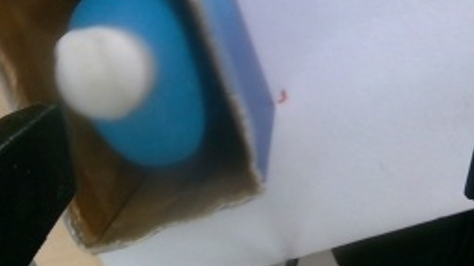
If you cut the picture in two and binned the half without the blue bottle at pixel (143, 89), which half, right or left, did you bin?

right

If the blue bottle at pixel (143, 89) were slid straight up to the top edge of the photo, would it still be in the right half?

no

